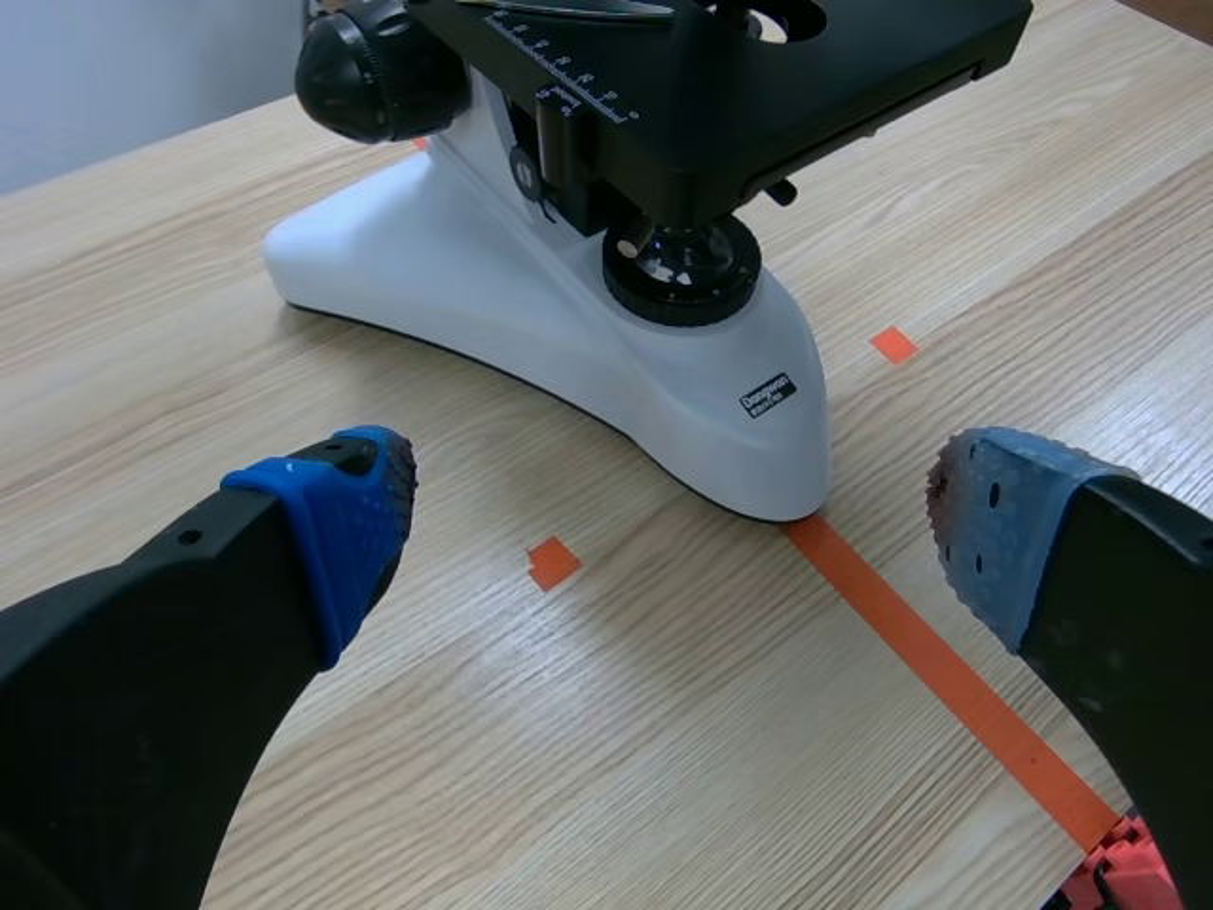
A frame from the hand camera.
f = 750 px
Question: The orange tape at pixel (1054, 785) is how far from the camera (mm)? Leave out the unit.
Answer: 275

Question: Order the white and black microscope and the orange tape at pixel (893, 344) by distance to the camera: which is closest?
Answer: white and black microscope

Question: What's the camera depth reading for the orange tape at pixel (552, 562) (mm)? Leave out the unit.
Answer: 319

